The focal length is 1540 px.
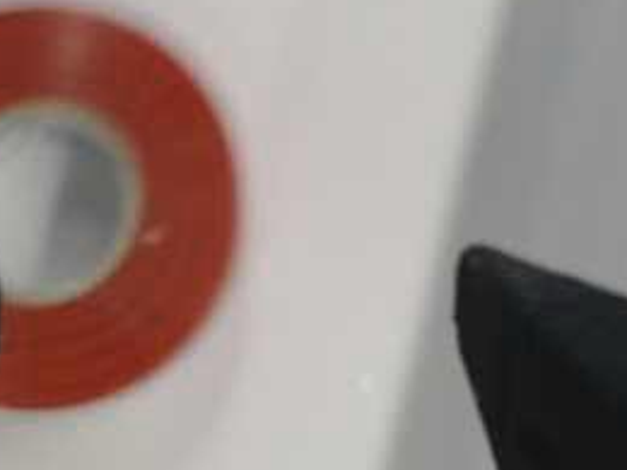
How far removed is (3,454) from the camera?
0.949 ft

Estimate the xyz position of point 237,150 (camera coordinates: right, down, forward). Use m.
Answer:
(-0.014, -0.015, 0.274)

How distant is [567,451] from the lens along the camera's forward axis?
133mm

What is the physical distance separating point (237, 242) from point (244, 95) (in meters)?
0.04

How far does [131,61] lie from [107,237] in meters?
0.04

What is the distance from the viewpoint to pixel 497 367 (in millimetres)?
152

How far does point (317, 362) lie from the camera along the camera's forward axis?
0.29 metres

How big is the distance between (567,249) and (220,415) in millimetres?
72

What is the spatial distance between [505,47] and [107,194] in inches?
3.27

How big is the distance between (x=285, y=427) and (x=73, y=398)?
1.80 inches

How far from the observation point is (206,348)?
29.4cm

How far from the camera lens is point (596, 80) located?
0.959 feet

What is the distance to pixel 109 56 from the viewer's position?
0.912 ft

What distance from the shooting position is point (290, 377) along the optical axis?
295mm

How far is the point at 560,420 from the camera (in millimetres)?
134

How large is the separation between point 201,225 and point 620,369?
0.16m

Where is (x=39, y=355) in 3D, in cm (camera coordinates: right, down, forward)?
(-4.8, 2.1, 26.8)

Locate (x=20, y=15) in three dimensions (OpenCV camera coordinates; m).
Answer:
(-0.054, -0.040, 0.279)
